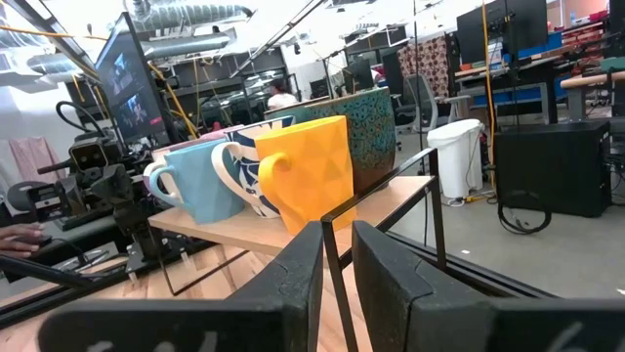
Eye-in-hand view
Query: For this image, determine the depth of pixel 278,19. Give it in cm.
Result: 492.9 cm
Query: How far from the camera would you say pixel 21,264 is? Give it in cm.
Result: 59.1 cm
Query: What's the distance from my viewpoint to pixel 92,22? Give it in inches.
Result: 137.1 in
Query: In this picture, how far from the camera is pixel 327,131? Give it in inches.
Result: 10.6 in
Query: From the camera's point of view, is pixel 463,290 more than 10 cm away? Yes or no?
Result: no
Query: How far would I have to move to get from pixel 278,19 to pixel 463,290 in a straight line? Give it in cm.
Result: 550.2 cm
